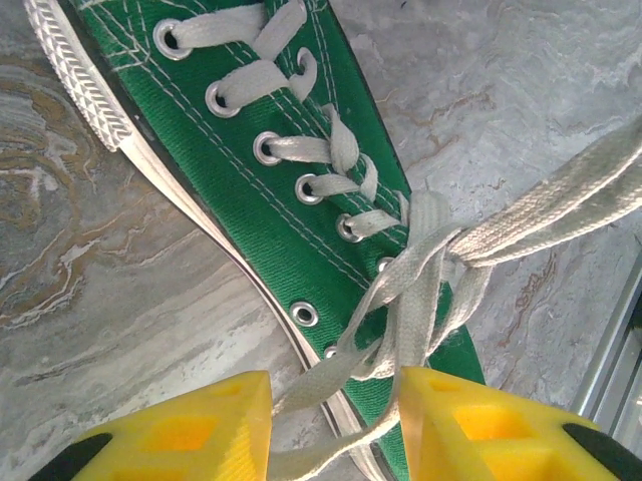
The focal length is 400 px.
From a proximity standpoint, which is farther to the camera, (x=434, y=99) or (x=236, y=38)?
(x=434, y=99)

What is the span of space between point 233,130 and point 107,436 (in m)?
0.076

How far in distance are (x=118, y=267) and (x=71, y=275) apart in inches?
0.51

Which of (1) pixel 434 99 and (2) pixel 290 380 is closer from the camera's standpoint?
(2) pixel 290 380

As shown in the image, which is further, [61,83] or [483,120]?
[483,120]

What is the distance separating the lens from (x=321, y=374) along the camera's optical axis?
102mm

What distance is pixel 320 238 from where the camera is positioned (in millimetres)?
120

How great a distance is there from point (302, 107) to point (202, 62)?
29 mm

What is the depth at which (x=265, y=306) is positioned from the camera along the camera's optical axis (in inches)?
5.88

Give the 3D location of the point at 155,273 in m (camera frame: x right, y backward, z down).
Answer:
(-0.056, -0.130, 0.011)

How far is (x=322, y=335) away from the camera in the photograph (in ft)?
0.387

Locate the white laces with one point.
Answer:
(421, 261)

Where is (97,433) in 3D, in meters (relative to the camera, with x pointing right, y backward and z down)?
(-0.038, -0.065, 0.032)

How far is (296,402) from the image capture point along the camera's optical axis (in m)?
0.103

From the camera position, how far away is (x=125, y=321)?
0.411ft

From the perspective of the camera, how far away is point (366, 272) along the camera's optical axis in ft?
0.394

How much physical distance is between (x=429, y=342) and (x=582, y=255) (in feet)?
0.720

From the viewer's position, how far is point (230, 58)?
10.4cm
